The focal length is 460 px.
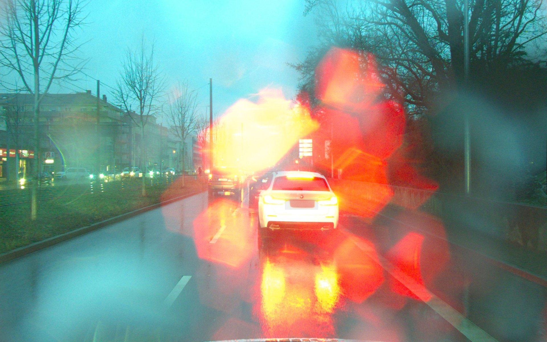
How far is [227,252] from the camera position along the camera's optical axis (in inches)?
377

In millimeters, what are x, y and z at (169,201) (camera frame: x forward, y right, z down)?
(19203, -4522, 1329)

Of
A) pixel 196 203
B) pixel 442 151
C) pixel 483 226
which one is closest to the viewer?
pixel 483 226

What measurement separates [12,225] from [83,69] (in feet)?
13.2

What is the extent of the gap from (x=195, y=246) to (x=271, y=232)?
1628 mm

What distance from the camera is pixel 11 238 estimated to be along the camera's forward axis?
8848mm

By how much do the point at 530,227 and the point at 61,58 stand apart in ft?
36.0

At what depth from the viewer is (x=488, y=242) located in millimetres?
10133

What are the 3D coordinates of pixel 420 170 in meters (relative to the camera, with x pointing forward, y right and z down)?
(18.32, 5.70, 0.07)

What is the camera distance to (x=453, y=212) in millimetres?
12056

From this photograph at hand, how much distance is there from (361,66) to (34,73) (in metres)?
15.8

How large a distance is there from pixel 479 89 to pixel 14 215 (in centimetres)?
1640

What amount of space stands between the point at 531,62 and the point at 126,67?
1579cm

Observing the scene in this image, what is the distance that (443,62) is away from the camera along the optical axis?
18701 mm

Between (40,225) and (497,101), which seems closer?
(40,225)

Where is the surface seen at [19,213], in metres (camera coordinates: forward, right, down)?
(14.24, -8.00, 1.34)

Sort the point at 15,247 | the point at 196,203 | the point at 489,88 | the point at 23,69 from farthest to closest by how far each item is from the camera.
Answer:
1. the point at 196,203
2. the point at 489,88
3. the point at 23,69
4. the point at 15,247

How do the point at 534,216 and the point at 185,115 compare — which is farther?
the point at 185,115

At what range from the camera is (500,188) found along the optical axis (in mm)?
15377

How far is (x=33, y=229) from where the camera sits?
10277 millimetres

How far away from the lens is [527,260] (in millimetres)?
7474

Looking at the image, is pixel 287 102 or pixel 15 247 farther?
pixel 287 102

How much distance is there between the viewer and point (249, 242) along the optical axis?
9.61 m
